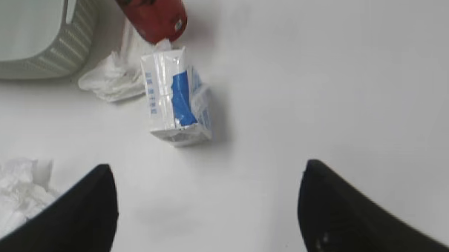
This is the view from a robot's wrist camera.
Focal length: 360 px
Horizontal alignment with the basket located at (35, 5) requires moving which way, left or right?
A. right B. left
B
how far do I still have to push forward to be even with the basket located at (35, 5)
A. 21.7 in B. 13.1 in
B
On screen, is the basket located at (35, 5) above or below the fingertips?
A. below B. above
B
